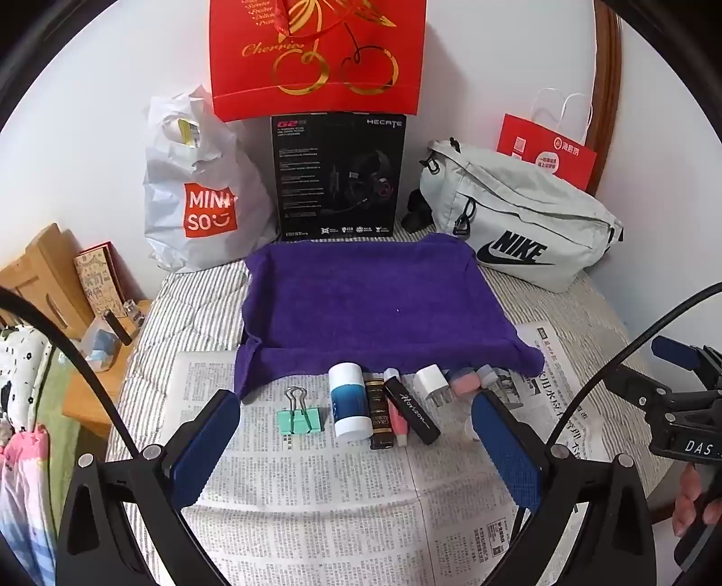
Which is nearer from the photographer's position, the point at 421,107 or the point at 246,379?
the point at 246,379

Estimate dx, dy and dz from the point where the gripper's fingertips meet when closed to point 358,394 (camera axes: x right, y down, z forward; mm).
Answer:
(2, 44, 133)

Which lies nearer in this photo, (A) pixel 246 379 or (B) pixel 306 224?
(A) pixel 246 379

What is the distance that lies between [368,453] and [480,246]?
1.212 feet

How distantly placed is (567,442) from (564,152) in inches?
21.70

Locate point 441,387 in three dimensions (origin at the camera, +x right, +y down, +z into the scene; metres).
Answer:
(0.091, 0.079, 0.280)

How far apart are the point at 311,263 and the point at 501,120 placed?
51.3 centimetres

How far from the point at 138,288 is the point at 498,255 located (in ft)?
2.92

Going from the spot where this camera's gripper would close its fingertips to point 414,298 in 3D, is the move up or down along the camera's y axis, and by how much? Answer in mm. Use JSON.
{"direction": "up", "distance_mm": 56}

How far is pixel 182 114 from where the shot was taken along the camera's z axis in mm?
204

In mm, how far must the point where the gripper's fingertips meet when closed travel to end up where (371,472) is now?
158

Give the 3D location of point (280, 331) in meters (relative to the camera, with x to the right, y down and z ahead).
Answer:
(-0.099, 0.023, 0.347)

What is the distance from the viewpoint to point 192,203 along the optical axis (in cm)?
33.7

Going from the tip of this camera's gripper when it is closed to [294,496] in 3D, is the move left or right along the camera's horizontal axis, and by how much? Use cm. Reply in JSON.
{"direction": "left", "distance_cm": 5.7}

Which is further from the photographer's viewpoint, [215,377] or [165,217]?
[165,217]

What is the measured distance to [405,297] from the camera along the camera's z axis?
0.40 m

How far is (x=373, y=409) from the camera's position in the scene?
10.85 inches

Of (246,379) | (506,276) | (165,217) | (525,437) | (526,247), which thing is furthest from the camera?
(506,276)

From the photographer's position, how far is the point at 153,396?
0.27 m

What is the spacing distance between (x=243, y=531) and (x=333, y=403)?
16.1 centimetres

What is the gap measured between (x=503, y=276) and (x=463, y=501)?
39.0 centimetres

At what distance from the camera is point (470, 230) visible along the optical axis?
1.379ft

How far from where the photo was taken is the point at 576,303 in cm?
41.7

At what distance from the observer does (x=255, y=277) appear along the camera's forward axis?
37.2 centimetres

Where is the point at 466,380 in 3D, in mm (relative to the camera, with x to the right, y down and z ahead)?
(126, 77, 293)

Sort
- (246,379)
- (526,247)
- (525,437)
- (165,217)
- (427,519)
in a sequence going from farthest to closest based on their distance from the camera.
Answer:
(526,247) > (165,217) > (246,379) > (427,519) > (525,437)

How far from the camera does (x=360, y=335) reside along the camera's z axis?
34.7cm
